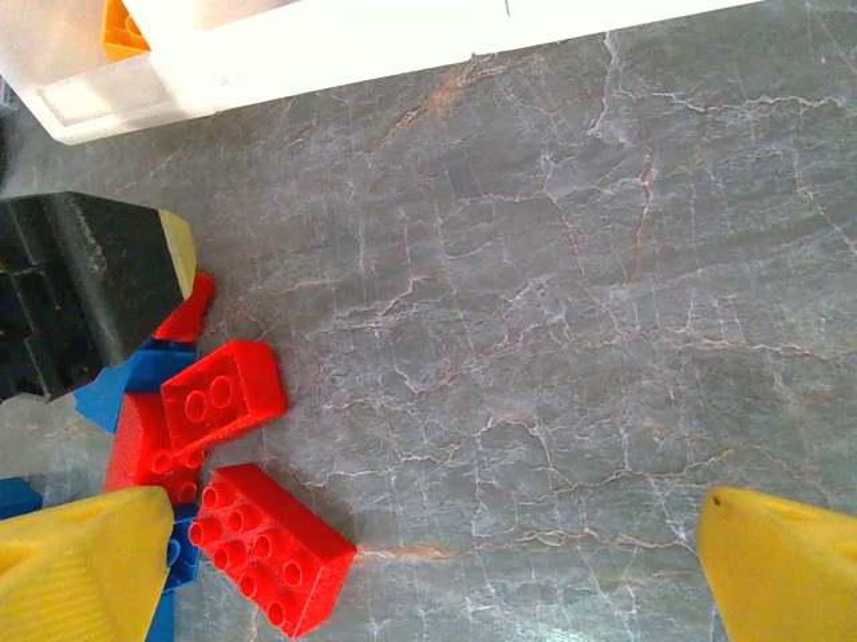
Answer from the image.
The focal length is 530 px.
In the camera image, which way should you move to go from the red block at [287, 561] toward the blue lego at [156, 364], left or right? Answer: left
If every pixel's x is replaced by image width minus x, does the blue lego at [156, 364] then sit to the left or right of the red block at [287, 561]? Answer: right
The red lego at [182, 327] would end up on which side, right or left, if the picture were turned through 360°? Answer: left
